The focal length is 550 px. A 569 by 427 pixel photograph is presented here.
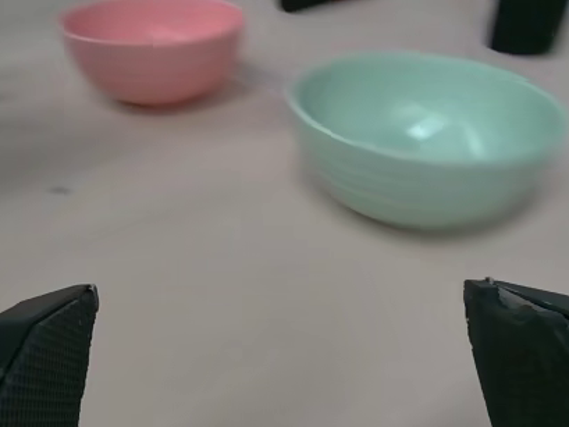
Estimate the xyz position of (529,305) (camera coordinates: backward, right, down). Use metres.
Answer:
(-0.083, 0.036, 0.014)

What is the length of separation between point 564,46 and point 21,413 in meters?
0.587

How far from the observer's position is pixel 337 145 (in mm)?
248

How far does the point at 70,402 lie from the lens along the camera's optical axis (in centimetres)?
8.2

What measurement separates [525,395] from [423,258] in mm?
178

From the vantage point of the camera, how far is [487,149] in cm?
32.5

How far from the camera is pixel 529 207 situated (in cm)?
29.3

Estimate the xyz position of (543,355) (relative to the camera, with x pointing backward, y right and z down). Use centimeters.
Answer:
(-7.6, 3.5, 1.9)

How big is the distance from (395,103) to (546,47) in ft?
0.840

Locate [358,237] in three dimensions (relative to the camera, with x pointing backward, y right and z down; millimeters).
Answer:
(-267, 35, 12)

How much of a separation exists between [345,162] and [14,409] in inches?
8.02

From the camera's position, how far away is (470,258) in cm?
25.7

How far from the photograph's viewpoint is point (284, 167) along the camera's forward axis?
12.54 inches

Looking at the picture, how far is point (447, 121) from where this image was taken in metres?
0.337

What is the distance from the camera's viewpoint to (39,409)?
0.069 m

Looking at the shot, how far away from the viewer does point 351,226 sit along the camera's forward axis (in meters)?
0.275

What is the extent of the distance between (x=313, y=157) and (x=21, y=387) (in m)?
0.216
